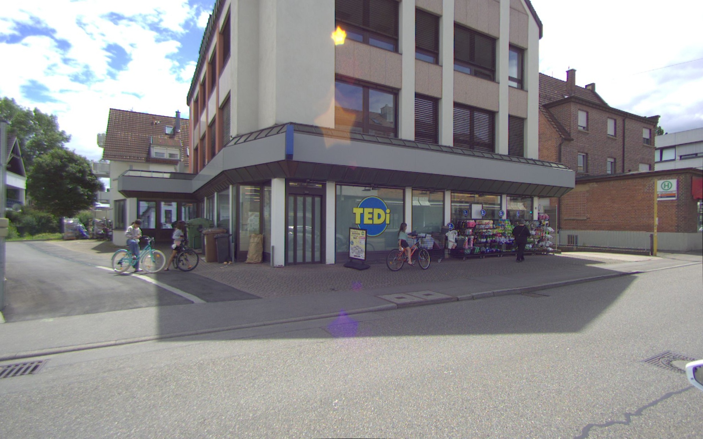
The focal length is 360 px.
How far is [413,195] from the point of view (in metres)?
13.3

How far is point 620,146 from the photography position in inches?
1132

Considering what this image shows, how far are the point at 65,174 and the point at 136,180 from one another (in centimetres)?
2841

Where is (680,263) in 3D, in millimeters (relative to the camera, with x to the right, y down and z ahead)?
(12062, 1493, 13346)

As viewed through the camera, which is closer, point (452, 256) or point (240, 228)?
point (240, 228)

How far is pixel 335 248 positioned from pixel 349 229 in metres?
0.99

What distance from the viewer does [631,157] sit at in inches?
1171

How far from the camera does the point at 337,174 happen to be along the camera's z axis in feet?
35.8

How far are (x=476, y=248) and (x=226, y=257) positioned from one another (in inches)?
359

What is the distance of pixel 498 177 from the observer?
1396cm

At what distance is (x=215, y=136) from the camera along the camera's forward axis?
1529 centimetres

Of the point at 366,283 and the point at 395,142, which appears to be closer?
the point at 366,283

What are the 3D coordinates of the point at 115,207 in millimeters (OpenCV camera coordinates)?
(-14093, -858, 21311)

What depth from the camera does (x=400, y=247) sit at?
35.2 feet

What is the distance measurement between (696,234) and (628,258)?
9331 mm

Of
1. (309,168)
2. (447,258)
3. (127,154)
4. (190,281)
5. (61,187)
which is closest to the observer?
(190,281)

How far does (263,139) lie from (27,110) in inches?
2610

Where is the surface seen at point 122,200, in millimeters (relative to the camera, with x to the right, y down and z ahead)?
(-12818, -1173, 19956)

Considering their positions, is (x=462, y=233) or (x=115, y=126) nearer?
(x=462, y=233)

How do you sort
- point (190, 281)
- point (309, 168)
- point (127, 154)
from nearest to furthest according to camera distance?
1. point (190, 281)
2. point (309, 168)
3. point (127, 154)

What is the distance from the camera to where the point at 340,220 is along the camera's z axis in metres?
11.6

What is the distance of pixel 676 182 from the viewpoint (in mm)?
19239

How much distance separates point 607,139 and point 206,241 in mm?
30153
